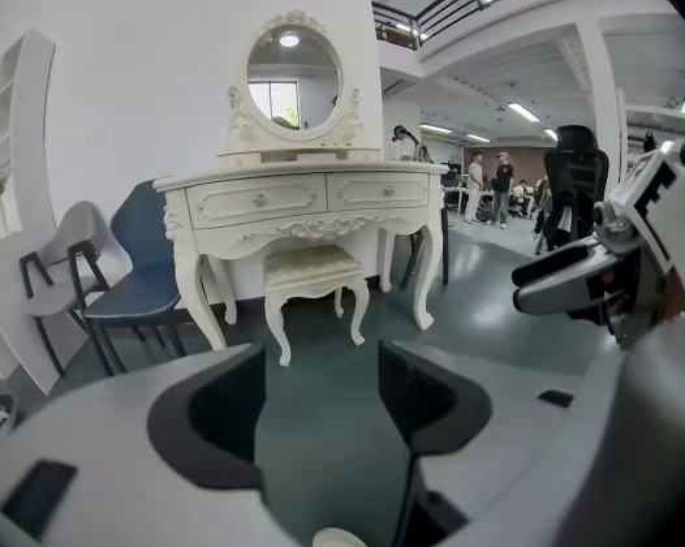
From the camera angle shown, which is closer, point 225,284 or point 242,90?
point 242,90

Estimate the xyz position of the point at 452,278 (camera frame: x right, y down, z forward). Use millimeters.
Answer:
(796, 45, 1345)

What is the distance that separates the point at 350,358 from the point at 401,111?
4209 millimetres

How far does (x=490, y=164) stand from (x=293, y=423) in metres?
6.100

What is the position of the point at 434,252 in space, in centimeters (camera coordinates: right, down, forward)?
(36.6, -8.0, 74.7)

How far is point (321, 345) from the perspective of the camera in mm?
834

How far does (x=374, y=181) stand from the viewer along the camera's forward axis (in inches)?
21.53

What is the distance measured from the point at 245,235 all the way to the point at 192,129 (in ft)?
1.925

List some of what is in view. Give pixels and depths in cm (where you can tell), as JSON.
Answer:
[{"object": "blue chair", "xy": [146, 263], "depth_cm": 61.8}, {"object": "carved cream worktop", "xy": [296, 185], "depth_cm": 48.0}, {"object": "matching stool", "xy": [313, 266], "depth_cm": 63.6}, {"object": "pale chair", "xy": [54, 301]}, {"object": "oval mirror", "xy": [291, 77]}]

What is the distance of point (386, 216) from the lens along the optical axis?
0.607m

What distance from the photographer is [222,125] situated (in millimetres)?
566

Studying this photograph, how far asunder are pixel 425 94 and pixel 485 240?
2645 millimetres

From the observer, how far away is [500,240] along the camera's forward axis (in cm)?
241.9

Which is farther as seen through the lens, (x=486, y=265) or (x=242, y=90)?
(x=486, y=265)

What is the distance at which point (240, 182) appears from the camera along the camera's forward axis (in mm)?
410

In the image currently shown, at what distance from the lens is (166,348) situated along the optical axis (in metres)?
0.703

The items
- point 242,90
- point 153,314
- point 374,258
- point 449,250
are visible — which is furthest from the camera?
point 449,250

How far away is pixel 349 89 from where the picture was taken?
66.7 cm
